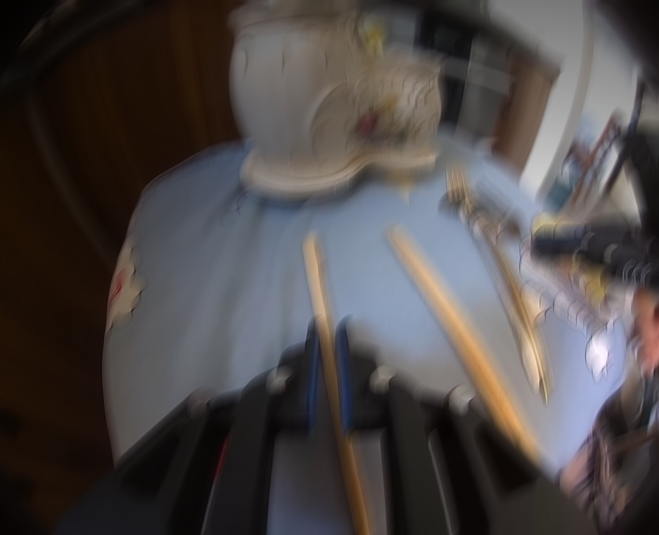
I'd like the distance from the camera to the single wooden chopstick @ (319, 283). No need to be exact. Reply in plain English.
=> That's 0.14 m.
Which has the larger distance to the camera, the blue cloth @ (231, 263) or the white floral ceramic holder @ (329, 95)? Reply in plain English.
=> The blue cloth, it's more distant.
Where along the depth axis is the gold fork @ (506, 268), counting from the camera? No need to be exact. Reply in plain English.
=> Its depth is about 0.15 m.
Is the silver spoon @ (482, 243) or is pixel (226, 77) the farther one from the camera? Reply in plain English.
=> Pixel (226, 77).
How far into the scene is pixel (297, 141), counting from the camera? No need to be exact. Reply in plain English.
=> About 0.14 m from the camera.
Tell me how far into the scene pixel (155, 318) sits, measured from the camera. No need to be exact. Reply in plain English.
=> About 0.13 m from the camera.
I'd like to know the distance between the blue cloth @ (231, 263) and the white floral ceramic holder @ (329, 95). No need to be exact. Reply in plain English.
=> It's about 0.12 m.
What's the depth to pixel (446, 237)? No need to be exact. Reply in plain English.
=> I'd estimate 0.17 m.
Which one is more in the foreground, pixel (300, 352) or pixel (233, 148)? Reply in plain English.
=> Pixel (300, 352) is closer to the camera.
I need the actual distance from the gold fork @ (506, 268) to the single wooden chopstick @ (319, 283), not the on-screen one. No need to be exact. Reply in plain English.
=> I'd say 0.14 m.
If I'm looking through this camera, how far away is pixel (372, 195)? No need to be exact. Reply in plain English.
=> Approximately 0.20 m.
